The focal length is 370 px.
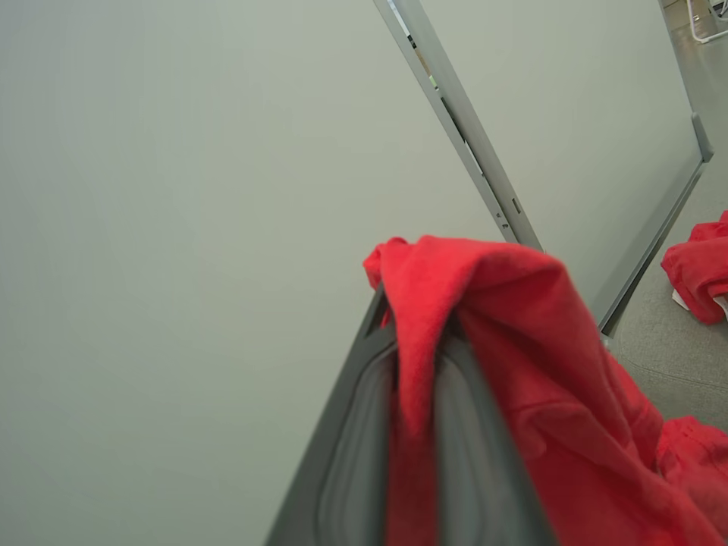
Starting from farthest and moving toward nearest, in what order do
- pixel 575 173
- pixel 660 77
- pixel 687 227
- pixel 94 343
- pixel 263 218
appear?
1. pixel 660 77
2. pixel 575 173
3. pixel 687 227
4. pixel 263 218
5. pixel 94 343

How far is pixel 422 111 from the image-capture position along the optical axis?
2.037 feet

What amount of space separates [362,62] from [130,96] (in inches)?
12.71

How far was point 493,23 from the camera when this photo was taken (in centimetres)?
68.8

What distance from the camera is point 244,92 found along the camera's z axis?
48.0 centimetres

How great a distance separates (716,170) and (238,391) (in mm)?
908

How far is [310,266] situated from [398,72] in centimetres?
35.7

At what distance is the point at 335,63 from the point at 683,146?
3.892 feet

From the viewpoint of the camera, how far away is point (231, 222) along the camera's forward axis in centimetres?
47.8

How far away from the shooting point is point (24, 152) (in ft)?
1.25

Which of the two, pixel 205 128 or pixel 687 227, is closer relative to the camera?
pixel 205 128

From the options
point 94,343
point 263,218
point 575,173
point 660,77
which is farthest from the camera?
point 660,77

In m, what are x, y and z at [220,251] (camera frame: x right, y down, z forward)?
(-0.176, -0.028, 0.474)

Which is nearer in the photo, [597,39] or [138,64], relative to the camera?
[138,64]

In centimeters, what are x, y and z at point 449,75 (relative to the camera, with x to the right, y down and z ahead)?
(15.7, -36.4, 64.8)

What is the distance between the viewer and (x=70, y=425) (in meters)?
0.41

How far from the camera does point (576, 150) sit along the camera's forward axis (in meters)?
0.81

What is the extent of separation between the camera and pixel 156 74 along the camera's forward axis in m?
0.43

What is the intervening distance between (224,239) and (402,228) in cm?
27.1

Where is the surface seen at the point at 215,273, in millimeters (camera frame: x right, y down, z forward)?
(-181, 0, 472)

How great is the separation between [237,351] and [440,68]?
0.58 m

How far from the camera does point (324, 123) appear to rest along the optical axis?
0.54 m

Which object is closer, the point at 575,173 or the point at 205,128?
the point at 205,128
